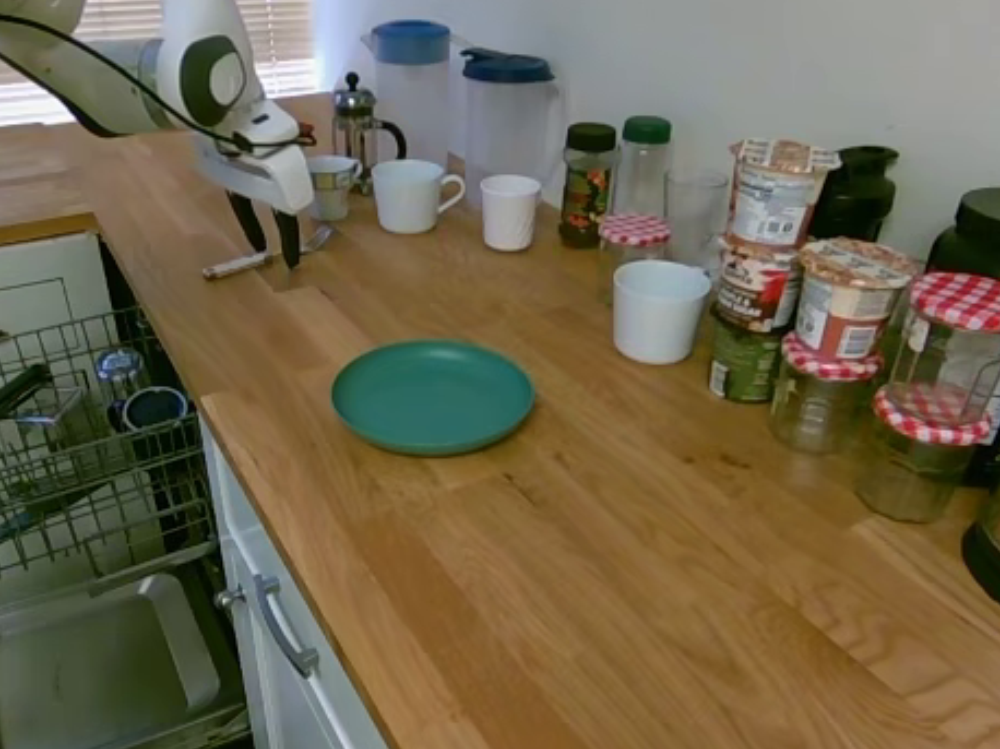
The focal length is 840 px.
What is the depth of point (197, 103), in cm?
85.8
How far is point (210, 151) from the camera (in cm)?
106.6
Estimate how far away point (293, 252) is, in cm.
108.2
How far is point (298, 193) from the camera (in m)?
0.991
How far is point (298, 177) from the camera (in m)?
0.984
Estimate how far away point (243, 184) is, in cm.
104.6
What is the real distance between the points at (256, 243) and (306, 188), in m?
0.179
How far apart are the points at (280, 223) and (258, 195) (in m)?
0.043
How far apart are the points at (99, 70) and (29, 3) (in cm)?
23.3
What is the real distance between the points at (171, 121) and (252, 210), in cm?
25.1
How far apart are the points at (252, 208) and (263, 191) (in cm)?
10.8
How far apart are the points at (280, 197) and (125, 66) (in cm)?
21.7
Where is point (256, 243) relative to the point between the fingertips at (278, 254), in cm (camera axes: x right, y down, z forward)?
-3.3, -1.8, 1.5
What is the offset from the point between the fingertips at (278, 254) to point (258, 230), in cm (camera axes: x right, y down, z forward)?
-2.8, -3.4, 0.9
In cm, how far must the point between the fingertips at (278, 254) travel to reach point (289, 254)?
5.5
